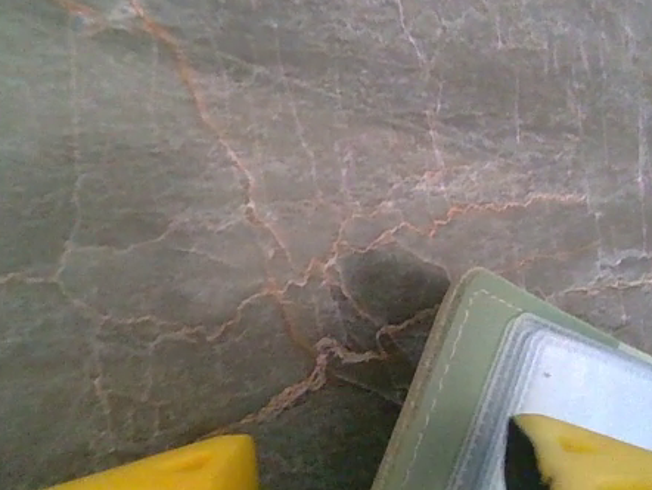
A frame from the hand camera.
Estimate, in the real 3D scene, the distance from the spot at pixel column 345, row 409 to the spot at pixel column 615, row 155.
Going straight from the spot at pixel column 345, row 409 to the spot at pixel column 615, row 155 covers 3.3 inches.

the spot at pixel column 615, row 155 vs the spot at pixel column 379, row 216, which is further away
Of the spot at pixel column 615, row 155 and the spot at pixel column 379, row 216, the one farther from the camera is the spot at pixel column 615, row 155.

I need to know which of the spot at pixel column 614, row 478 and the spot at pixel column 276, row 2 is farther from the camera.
From the camera's viewpoint, the farther of the spot at pixel column 614, row 478 and the spot at pixel column 276, row 2 is the spot at pixel column 276, row 2.

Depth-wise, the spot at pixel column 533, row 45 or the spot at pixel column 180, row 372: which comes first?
Depth-wise, of the spot at pixel column 533, row 45 and the spot at pixel column 180, row 372, the nearer is the spot at pixel column 180, row 372.

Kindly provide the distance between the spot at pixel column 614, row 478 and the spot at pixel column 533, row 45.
From the spot at pixel column 614, row 478 to the spot at pixel column 533, row 45 it is 3.5 inches.

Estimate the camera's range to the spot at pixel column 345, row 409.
The estimated depth of the spot at pixel column 345, row 409 from the camera is 4.3 inches.

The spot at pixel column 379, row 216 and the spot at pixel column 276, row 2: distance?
A straight line from the spot at pixel column 379, row 216 to the spot at pixel column 276, row 2 would be 1.7 inches long.

